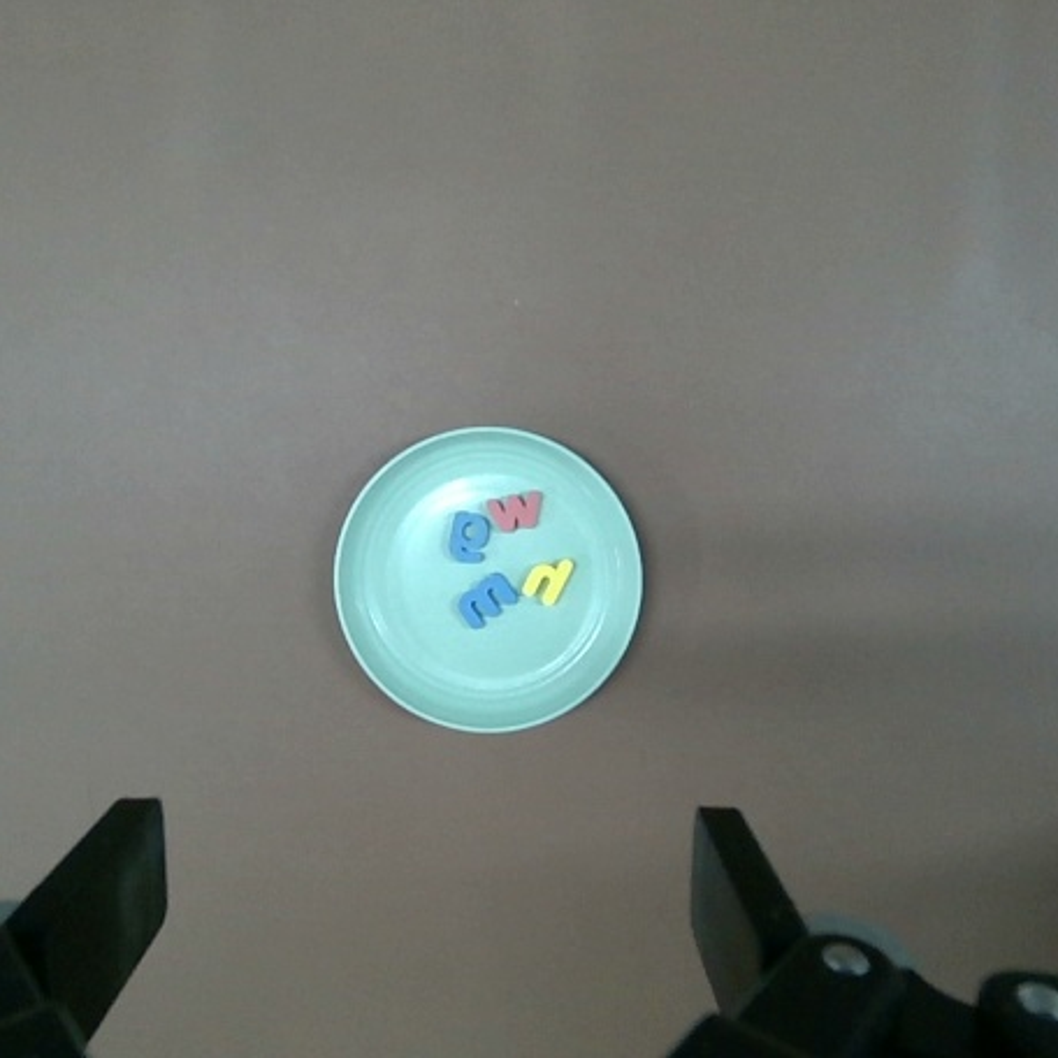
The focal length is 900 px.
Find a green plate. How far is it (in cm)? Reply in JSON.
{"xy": [483, 662], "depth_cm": 60.5}
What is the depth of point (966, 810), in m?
0.61
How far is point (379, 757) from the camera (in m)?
0.62
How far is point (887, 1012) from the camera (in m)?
0.10
